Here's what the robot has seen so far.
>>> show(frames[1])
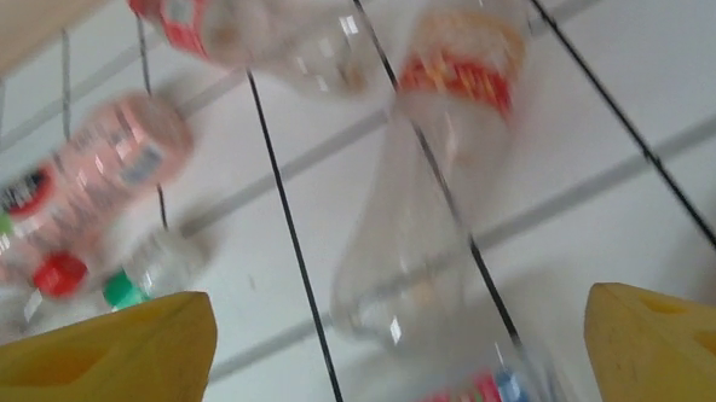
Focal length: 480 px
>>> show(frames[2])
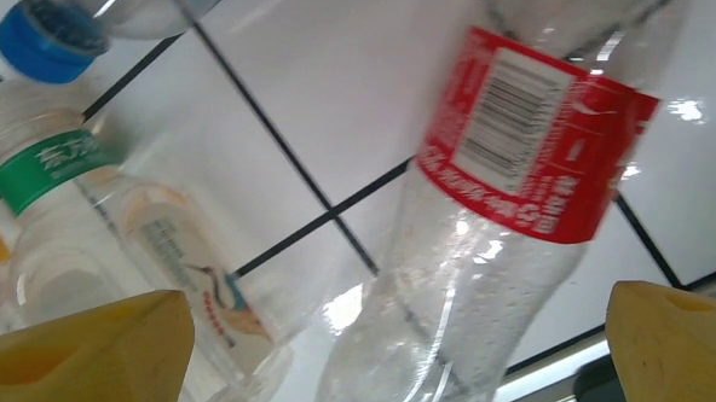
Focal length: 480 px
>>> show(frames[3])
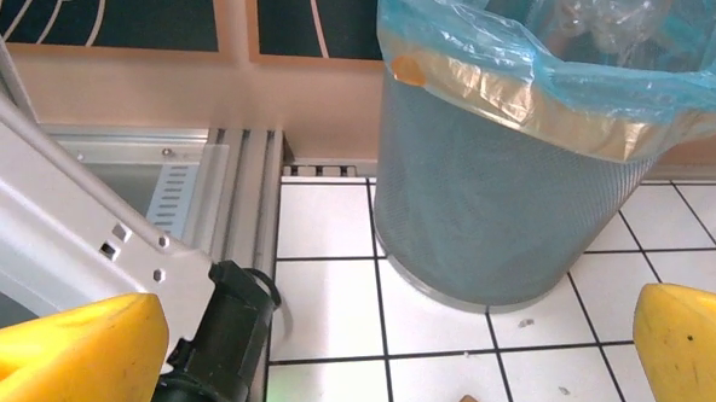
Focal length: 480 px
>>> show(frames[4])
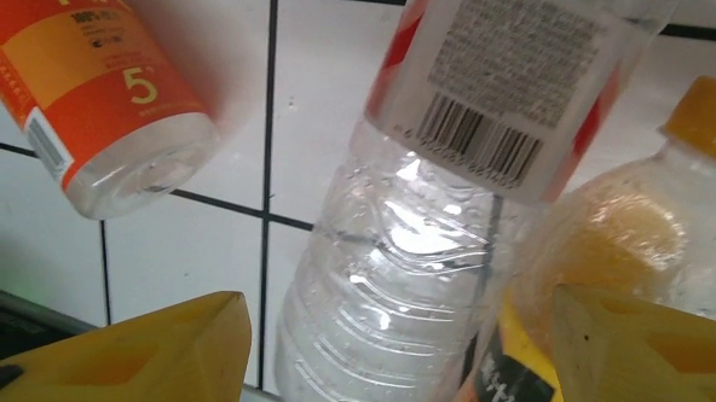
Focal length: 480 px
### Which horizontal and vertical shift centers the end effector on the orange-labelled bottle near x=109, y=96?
Left 9.8 centimeters, up 1.2 centimeters

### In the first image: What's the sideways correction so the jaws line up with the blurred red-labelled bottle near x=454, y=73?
Right 2.9 centimeters

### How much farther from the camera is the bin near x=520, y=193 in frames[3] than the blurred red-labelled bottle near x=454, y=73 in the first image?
9.6 centimeters

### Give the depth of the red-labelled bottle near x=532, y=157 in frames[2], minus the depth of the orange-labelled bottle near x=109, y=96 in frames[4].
-4.4 centimeters

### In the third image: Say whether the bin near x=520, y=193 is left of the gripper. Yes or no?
No

